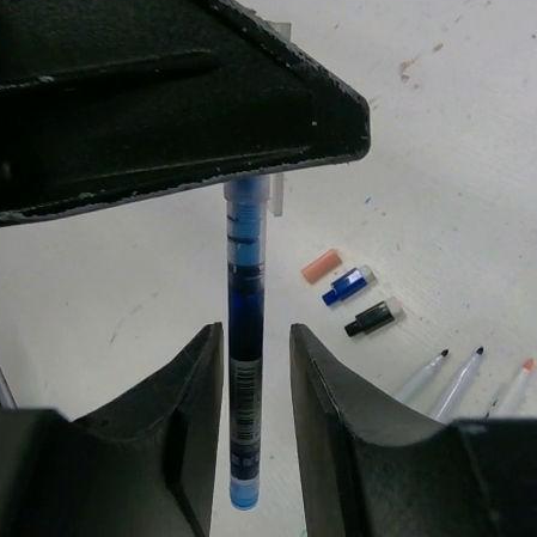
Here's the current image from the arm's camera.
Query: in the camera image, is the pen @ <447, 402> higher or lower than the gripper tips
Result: lower
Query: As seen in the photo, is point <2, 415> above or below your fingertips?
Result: below
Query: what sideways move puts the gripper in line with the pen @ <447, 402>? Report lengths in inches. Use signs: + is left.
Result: -4.6
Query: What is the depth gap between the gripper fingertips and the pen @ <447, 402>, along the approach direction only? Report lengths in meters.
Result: 0.033
